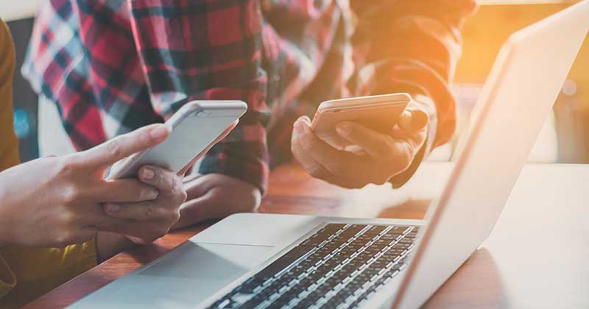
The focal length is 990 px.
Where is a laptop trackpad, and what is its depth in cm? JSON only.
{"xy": [209, 262], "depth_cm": 76.9}
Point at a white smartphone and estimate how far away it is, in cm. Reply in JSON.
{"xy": [184, 136], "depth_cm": 74.7}
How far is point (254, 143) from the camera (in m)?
1.032
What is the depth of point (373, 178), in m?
0.975
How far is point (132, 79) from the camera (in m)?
1.146
